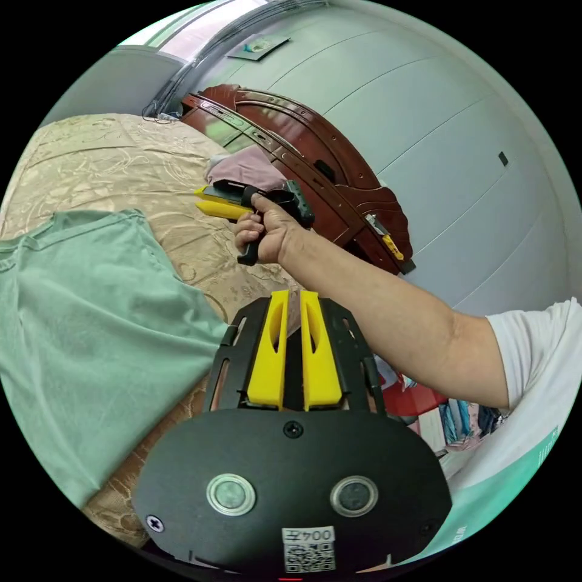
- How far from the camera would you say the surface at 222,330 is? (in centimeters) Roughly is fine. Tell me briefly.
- It's roughly 27 cm from the lens.
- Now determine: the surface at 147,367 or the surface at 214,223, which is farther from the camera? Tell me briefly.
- That would be the surface at 214,223.
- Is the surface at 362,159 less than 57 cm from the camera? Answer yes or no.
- no
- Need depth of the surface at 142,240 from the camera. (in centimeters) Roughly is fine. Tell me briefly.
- It's roughly 25 cm from the lens.
